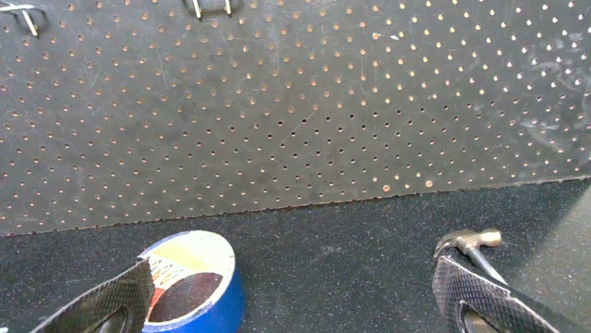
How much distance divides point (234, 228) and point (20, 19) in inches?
11.16

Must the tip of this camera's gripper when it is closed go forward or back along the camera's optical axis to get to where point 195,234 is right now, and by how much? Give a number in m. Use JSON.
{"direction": "forward", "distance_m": 0.157}

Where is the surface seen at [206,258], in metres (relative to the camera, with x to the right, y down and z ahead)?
(-0.078, 0.079, 0.269)

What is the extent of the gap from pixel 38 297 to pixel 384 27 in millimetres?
415

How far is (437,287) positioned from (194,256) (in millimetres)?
223

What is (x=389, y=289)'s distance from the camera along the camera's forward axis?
249 millimetres

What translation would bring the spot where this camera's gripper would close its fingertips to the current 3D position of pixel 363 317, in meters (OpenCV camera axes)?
(0.053, 0.083, 0.132)

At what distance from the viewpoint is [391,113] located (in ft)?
1.042

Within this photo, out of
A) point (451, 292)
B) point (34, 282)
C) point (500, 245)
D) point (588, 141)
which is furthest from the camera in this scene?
point (588, 141)

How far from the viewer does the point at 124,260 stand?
12.34 inches

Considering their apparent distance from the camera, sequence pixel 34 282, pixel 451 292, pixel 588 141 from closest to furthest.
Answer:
1. pixel 451 292
2. pixel 34 282
3. pixel 588 141

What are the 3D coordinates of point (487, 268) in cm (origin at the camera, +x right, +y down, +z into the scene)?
(16.0, 8.2, 24.9)

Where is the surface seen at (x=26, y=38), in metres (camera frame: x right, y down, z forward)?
(-0.254, -0.124, 0.286)

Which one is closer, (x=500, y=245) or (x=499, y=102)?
(x=500, y=245)

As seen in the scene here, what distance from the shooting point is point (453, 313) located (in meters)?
0.086

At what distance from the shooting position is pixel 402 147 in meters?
0.332

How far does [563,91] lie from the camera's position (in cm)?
31.0

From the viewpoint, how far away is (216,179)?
1.130ft

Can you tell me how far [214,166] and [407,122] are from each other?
0.215 m

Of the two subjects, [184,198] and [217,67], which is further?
[184,198]

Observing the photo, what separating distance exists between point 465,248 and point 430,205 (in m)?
0.073

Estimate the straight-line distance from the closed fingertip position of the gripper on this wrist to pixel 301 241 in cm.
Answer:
21.5

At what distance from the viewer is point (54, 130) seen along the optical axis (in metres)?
0.319

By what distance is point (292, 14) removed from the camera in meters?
0.280

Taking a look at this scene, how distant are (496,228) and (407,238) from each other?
8.6cm

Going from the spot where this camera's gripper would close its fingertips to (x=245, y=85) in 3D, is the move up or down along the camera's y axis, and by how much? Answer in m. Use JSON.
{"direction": "up", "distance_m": 0.115}
